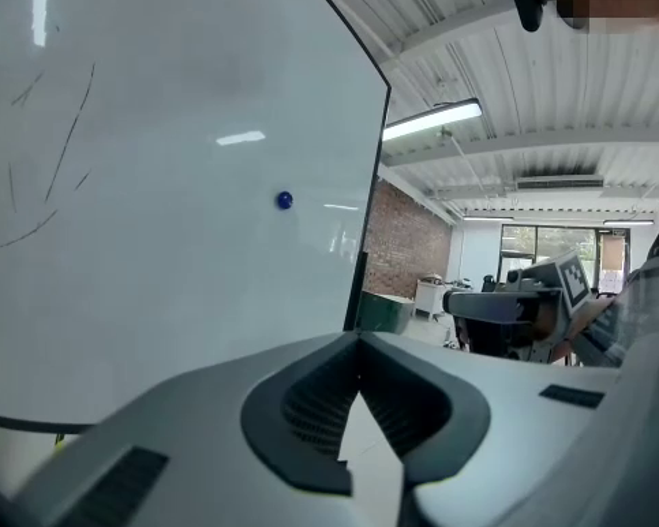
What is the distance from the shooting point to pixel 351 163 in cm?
51.7

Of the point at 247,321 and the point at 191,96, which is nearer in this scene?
the point at 191,96

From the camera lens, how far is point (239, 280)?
0.359m

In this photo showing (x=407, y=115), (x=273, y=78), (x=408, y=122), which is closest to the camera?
(x=273, y=78)

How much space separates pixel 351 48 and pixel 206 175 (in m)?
0.564

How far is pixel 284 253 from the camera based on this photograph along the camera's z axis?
0.421m

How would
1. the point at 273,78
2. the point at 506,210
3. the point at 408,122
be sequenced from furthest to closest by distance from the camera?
1. the point at 506,210
2. the point at 408,122
3. the point at 273,78

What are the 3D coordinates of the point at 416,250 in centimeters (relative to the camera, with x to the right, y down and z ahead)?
(196.1, -25.8, 437.1)

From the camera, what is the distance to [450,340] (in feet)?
10.464

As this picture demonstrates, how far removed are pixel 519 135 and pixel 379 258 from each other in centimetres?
306.5

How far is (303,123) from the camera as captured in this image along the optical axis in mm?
374

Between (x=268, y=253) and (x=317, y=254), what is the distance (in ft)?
0.446

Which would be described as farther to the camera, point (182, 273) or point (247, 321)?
point (247, 321)

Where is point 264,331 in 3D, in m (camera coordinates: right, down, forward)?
(-0.135, 0.141, 0.423)

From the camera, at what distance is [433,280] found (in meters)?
4.552

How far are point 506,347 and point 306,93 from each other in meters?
0.569

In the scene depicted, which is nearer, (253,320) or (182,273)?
(182,273)

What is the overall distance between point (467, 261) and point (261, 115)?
5.593 metres

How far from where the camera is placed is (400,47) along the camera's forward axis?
46.28 inches

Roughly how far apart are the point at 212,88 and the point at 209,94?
0.044 feet

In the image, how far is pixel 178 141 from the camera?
227 millimetres

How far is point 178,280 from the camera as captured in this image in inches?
10.97

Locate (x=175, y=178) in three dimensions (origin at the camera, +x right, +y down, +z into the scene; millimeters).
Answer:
(-218, -109, 241)
